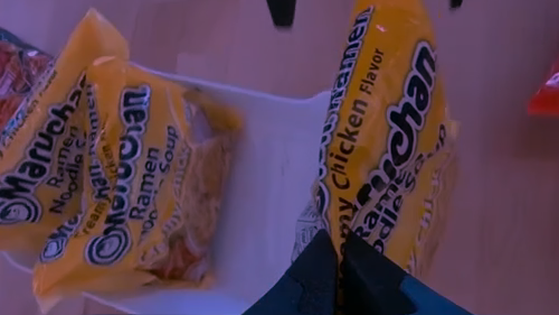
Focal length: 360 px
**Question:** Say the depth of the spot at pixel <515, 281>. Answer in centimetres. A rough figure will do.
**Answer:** 21

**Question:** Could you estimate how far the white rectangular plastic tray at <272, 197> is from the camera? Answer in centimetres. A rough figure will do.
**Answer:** 26

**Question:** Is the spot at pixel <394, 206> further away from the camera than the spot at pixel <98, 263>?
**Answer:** No.

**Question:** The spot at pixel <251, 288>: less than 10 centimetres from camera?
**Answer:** No.

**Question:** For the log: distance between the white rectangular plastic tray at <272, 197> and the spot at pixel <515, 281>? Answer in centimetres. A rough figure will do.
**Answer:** 17

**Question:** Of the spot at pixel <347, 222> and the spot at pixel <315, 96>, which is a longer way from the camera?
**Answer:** spot at pixel <315, 96>

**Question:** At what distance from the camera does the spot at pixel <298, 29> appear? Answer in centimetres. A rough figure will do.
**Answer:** 29

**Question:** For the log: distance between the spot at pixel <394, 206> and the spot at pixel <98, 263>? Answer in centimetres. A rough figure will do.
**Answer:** 15

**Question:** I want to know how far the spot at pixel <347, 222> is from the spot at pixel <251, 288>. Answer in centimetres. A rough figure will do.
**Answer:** 17

